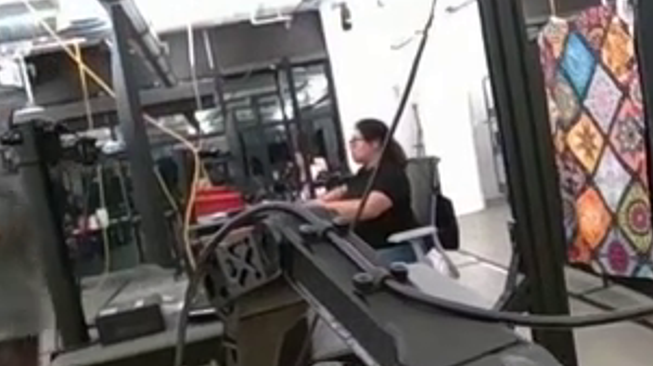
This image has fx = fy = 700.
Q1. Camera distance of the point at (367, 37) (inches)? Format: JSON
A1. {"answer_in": 214.9}

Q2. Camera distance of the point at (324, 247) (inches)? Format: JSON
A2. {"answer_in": 17.0}

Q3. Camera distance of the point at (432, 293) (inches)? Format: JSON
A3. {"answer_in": 15.5}

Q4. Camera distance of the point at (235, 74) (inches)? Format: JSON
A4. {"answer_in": 212.6}

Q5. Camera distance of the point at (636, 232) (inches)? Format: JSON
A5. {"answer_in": 142.4}

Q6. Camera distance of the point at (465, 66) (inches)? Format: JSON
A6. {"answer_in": 206.2}

